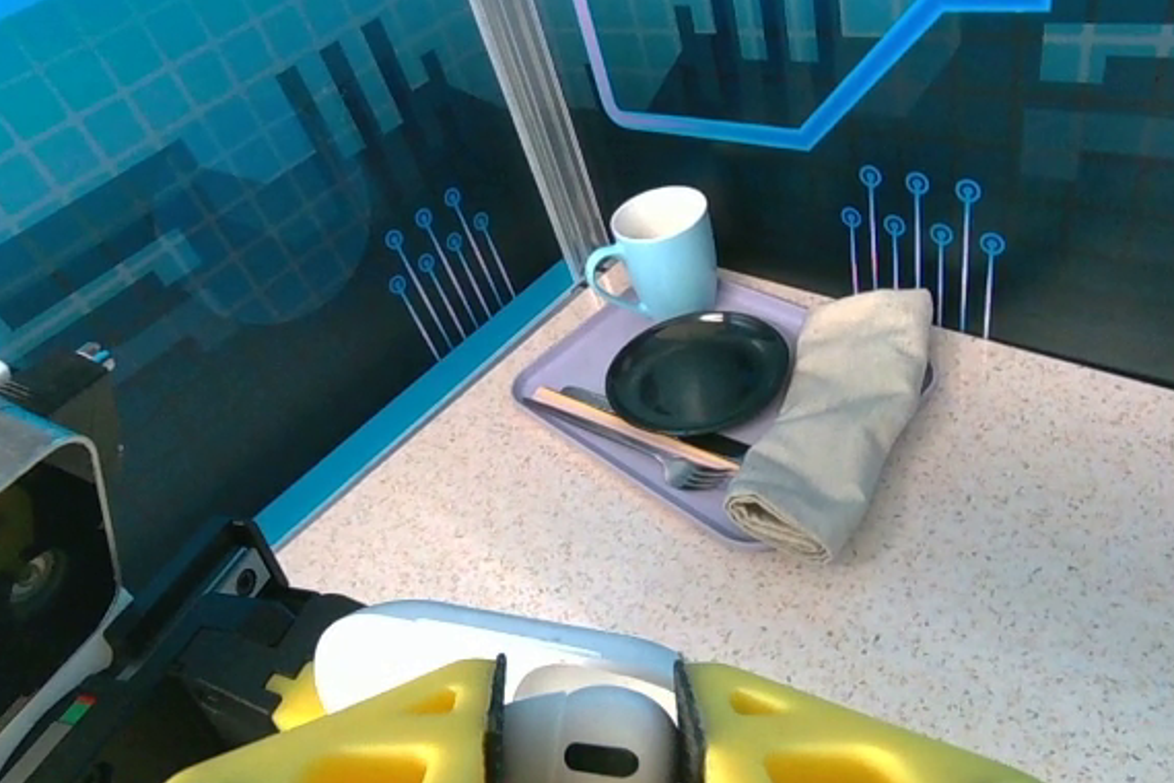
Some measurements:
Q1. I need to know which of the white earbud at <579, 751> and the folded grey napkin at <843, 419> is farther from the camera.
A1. The folded grey napkin

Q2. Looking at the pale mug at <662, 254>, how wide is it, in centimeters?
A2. 11.0 centimeters

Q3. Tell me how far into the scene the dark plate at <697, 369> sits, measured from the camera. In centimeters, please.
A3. 67.2 centimeters

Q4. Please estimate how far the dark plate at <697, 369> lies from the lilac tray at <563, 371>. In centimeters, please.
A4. 12.7 centimeters

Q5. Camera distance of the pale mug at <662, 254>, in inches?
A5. 26.4 inches

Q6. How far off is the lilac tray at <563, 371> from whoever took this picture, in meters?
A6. 0.731 meters

